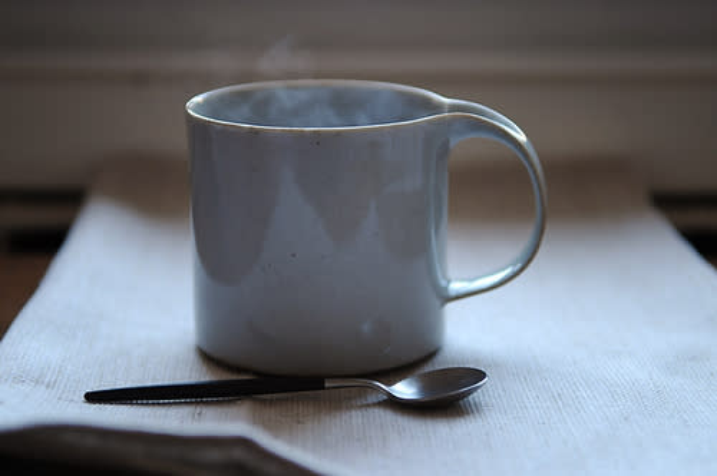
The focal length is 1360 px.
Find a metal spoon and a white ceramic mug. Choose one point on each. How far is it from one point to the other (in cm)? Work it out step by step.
Metal spoon: at (240, 387), depth ≈ 43.2 cm
White ceramic mug: at (330, 221), depth ≈ 43.0 cm
Offset across the image ≈ 6.0 cm
Depth offset = 43.2 − 43.0 = 0.2 cm
Straight-line distance = √(offset across the image² + depth offset²) = √(6.0² + 0.2²) = 6.0 cm
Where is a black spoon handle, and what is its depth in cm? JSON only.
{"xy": [208, 389], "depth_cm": 43.1}
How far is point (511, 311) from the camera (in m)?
0.521
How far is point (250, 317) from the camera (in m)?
0.445
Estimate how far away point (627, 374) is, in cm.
45.7
